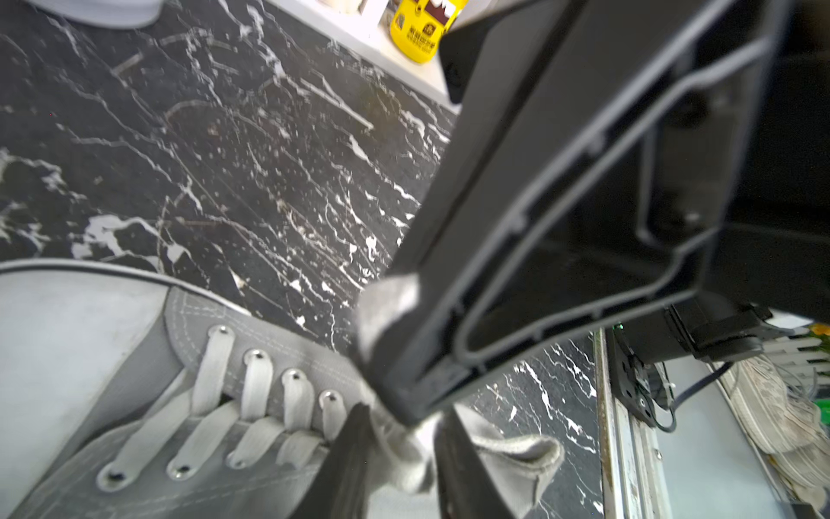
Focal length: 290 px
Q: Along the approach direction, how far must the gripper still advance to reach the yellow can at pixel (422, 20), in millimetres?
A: Estimated 390 mm.
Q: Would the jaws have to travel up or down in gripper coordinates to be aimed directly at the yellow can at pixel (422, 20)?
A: Go up.
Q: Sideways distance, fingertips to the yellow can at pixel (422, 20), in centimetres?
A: About 2.1 cm to the right.
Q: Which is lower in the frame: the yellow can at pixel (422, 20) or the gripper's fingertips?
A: In the frame, the gripper's fingertips appear lower than the yellow can at pixel (422, 20).
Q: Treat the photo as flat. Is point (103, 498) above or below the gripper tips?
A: In the photo, point (103, 498) is below the gripper tips.
